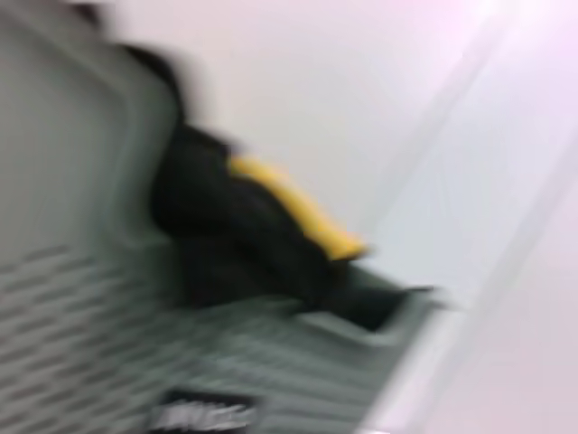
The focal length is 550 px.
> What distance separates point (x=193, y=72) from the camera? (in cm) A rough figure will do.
43 cm.
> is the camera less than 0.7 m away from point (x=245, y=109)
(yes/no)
Yes.
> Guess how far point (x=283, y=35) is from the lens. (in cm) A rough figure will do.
46 cm.
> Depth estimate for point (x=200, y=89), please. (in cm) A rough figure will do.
44 cm.
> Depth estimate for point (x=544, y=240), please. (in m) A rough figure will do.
0.70 m.
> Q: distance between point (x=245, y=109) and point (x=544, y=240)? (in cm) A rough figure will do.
45 cm.
